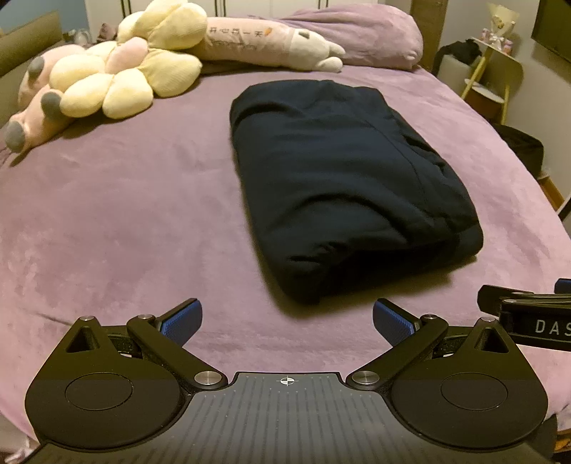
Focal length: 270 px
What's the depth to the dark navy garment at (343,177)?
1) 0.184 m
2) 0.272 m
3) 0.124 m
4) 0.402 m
2
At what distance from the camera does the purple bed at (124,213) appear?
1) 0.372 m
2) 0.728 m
1
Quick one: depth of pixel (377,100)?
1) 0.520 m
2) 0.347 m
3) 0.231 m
2
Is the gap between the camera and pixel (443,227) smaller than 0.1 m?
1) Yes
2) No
2
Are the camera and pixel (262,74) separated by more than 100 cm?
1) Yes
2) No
2
